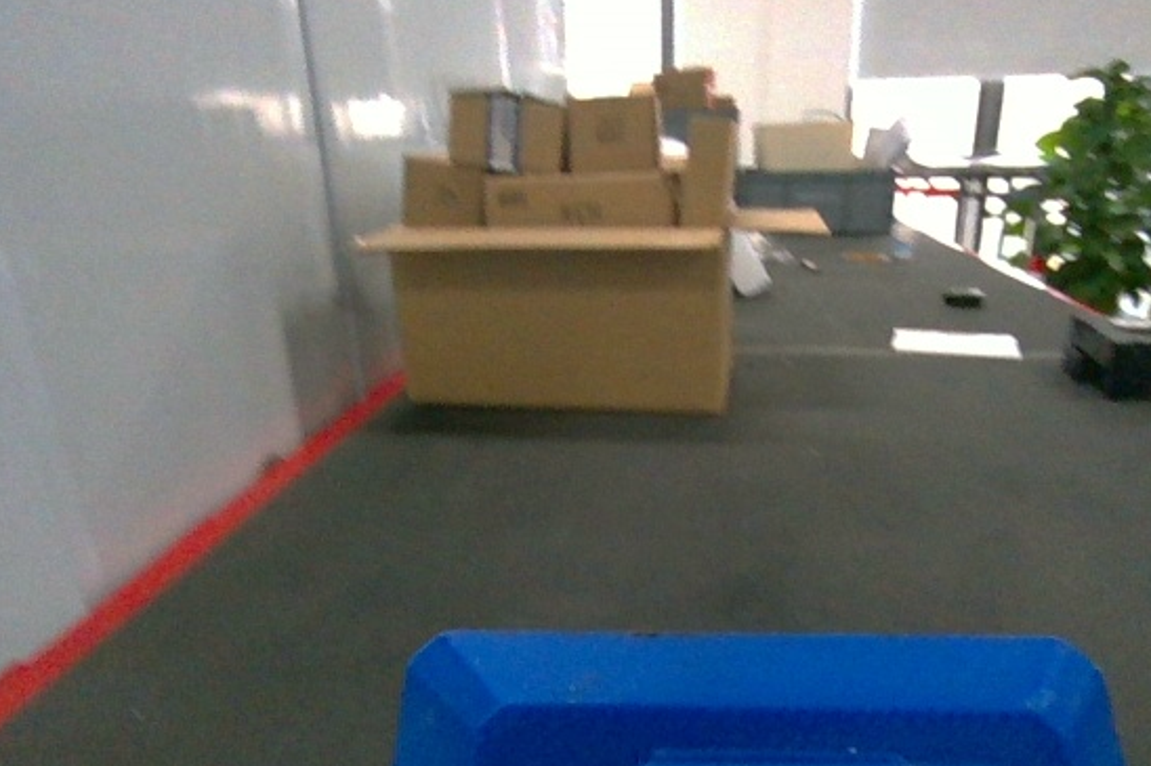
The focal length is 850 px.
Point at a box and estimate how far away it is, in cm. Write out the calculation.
Position in the image: (610, 131)
Opposite edges: (568, 134), (658, 134)
Span in pixels = 658 - 568 = 90 px
Real span ≈ 12.1 cm
Depth = focal length × real span / span in pixels = 850 × 12.1 / 90 = 114.3 cm
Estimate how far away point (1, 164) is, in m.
0.65
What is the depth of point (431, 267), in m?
1.15
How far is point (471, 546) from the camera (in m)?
0.83
